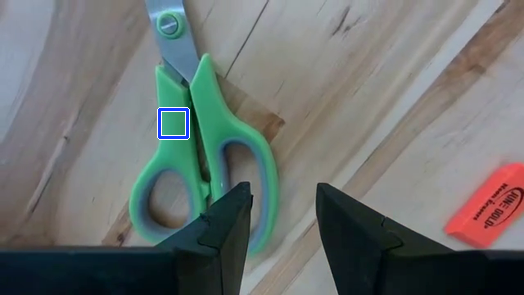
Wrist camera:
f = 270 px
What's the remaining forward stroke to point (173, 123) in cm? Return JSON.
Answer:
{"value_cm": 3.2}
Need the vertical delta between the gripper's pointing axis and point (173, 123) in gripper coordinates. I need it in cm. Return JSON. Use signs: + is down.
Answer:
{"down_cm": -2.3}
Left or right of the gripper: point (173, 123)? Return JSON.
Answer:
{"value": "left"}
